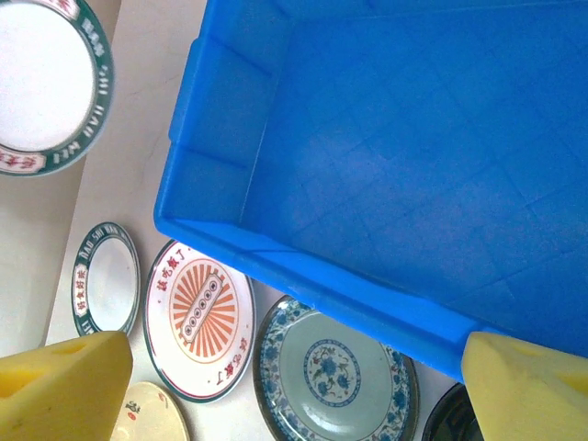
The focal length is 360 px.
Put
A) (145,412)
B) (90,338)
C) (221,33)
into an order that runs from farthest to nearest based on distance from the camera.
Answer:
(145,412)
(221,33)
(90,338)

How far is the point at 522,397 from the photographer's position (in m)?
0.071

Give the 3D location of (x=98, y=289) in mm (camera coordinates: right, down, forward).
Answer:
(-283, 101, 524)

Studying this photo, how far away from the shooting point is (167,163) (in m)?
0.302

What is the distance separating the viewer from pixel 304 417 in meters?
0.309

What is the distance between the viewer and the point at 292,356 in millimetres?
322

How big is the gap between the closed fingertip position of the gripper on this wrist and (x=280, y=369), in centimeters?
25.4

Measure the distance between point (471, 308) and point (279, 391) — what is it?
7.16 inches

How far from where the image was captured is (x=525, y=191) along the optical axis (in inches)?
9.12

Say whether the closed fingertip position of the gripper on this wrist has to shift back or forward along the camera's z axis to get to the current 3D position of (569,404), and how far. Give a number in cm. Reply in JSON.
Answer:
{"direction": "back", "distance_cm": 3.4}

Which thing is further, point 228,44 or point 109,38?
point 109,38

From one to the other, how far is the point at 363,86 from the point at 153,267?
313 millimetres

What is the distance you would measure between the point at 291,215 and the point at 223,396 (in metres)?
0.187

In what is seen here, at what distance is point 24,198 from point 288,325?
1.698 ft

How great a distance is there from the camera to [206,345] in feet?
1.265

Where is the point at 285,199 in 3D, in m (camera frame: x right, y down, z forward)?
(-0.007, -0.020, 0.341)

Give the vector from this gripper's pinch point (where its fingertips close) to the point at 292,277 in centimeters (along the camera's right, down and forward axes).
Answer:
(-0.1, 0.1, 13.0)

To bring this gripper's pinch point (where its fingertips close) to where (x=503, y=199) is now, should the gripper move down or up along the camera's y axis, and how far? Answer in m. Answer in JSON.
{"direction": "up", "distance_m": 0.047}

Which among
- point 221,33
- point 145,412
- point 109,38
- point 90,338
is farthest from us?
point 109,38

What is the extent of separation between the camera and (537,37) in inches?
9.24

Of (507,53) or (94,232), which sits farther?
(94,232)

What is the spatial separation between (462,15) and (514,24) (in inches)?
1.45

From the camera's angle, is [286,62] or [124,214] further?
[124,214]

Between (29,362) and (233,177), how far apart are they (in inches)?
11.28

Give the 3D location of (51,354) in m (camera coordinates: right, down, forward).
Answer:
(-0.051, 0.028, 0.076)

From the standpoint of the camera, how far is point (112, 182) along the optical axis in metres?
0.544

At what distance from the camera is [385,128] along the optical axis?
0.291 m
